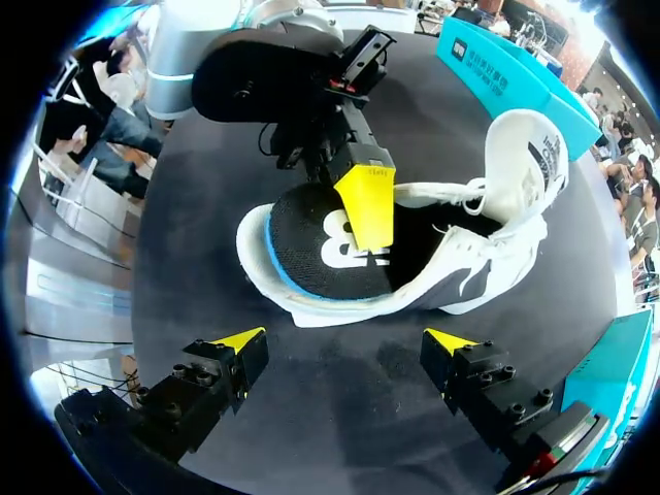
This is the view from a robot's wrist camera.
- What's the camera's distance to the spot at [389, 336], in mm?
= 194
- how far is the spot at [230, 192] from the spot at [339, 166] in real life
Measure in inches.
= 8.1
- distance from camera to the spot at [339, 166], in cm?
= 9.5
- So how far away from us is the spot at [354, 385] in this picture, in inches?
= 7.1
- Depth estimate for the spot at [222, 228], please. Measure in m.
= 0.226
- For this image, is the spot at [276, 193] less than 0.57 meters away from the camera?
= Yes
